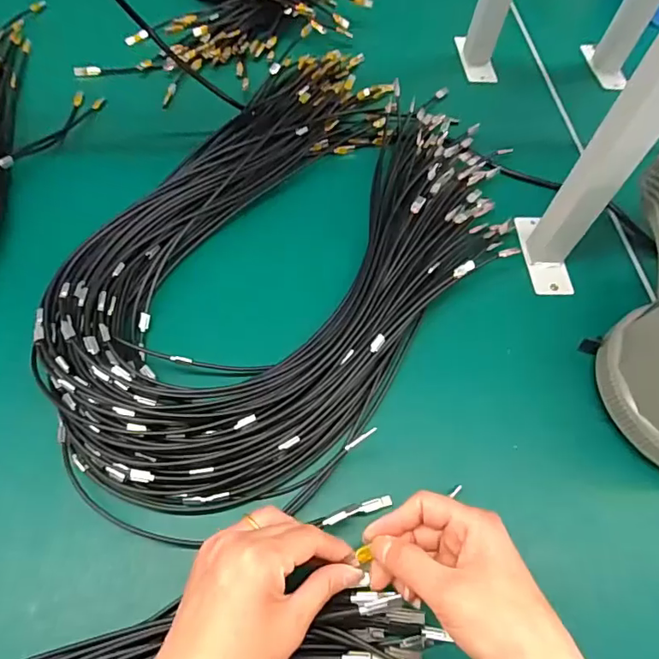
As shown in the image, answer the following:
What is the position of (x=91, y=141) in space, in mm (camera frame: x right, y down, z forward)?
(-283, -222, 588)

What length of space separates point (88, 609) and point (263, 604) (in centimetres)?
17.0

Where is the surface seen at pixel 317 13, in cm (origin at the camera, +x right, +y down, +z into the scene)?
(-1.7, -42.1, 67.4)

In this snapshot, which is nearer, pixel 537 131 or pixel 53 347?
pixel 53 347

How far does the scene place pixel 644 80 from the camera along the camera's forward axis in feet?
1.150

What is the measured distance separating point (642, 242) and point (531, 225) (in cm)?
11.6

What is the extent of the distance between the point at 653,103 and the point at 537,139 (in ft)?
0.940

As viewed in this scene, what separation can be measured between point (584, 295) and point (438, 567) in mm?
340

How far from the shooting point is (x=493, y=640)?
9.24 inches

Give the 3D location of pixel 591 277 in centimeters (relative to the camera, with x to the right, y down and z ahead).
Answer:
(26.3, -5.1, 50.3)

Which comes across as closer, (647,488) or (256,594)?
(256,594)

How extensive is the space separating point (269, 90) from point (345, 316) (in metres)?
0.312

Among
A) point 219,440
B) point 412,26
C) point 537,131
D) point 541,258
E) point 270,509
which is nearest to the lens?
point 270,509

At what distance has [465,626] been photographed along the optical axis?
0.240 m

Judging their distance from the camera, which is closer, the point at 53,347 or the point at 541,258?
the point at 53,347

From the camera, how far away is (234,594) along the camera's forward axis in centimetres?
24.1

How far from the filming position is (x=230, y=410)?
37.7 centimetres

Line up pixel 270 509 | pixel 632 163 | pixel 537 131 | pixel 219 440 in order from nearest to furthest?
1. pixel 270 509
2. pixel 219 440
3. pixel 632 163
4. pixel 537 131

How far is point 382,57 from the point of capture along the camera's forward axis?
723 mm

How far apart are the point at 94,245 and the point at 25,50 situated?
0.408 meters

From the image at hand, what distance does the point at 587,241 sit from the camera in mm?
529

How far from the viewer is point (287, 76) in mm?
605

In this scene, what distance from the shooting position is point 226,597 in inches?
9.53
